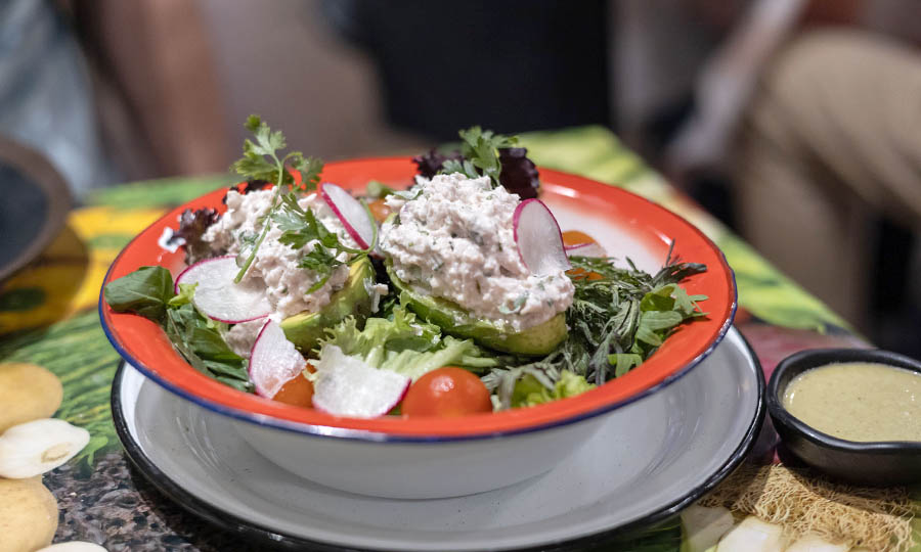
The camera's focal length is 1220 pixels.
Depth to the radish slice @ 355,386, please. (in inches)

15.5 in, roughly.

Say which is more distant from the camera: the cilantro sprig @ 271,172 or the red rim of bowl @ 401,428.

The cilantro sprig is more distant.

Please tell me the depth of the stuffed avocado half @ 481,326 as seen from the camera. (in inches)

About 16.3 in from the camera.

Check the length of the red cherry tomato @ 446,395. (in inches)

Roughly 1.1 in at its longest.

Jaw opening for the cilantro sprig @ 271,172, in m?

roughly 0.034 m

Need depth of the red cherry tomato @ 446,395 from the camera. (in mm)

About 388 mm.

